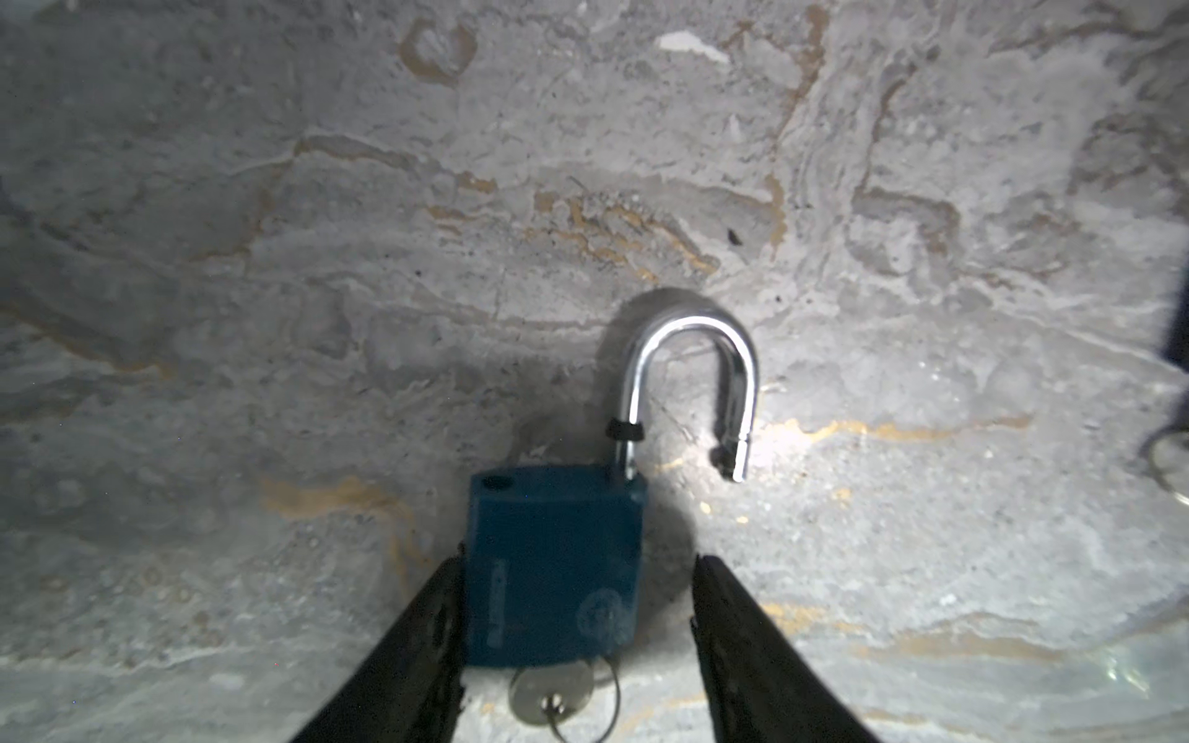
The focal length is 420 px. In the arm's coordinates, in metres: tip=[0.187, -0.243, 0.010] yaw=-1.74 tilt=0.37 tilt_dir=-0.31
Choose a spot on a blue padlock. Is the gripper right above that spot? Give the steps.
Blue padlock: pixel (555, 522)
Where the gripper would land: (581, 588)
Offset right in the picture: about -0.006 m
Offset up in the picture: about 0.020 m
Picture right, in the arm's axes = (cos(yaw), sin(yaw)) = (cos(-1.74), sin(-1.74)) = (-0.168, -0.986)
Picture up, in the arm's axes = (-sin(yaw), cos(yaw)) = (0.986, -0.168)
Move = offset right * picture right + offset up * picture up = -0.006 * (-0.168, -0.986) + 0.020 * (0.986, -0.168) = (0.021, 0.003) m
Target = tip + move = (0.187, -0.243) + (0.021, 0.003) = (0.208, -0.240) m
Distance to move = sqrt(0.021^2 + 0.003^2) = 0.021 m
Lined up (within 0.02 m)? 0.021 >= 0.02, so no
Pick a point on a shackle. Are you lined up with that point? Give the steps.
Shackle: pixel (691, 316)
Where the gripper would land: (581, 588)
Offset right in the picture: about 0.025 m
Offset up in the picture: about 0.058 m
Picture right, in the arm's axes = (cos(yaw), sin(yaw)) = (cos(-1.74), sin(-1.74)) = (-0.168, -0.986)
Picture up, in the arm's axes = (-sin(yaw), cos(yaw)) = (0.986, -0.168)
Move = offset right * picture right + offset up * picture up = 0.025 * (-0.168, -0.986) + 0.058 * (0.986, -0.168) = (0.053, -0.034) m
Target = tip + move = (0.187, -0.243) + (0.053, -0.034) = (0.240, -0.277) m
Distance to move = sqrt(0.053^2 + (-0.034)^2) = 0.063 m
Lined up (within 0.02 m)? 0.063 >= 0.02, so no
